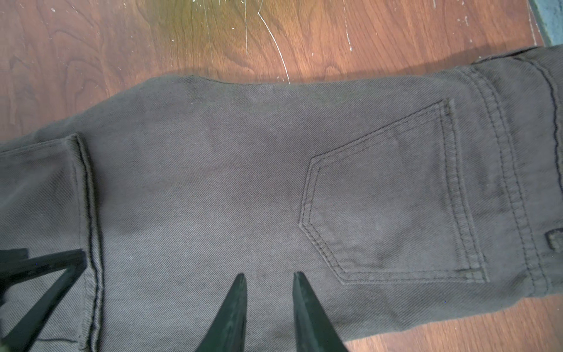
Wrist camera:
**Question:** Does the camera see the spot at column 405, row 265 from a shorter distance than the spot at column 109, row 321? (yes/no)
**Answer:** yes

**Question:** Depth estimate for the spot at column 297, row 78, please. (Unit: centimetres)
**Answer:** 20.3 cm

**Question:** I'd like the distance from the camera to the spot at column 354, row 195. (Unit: centimetres)
**Answer:** 17.5 cm

**Question:** Can you estimate how far the spot at column 297, row 78 is from the spot at column 353, row 69, in centimetres?
**Answer:** 5.6 cm

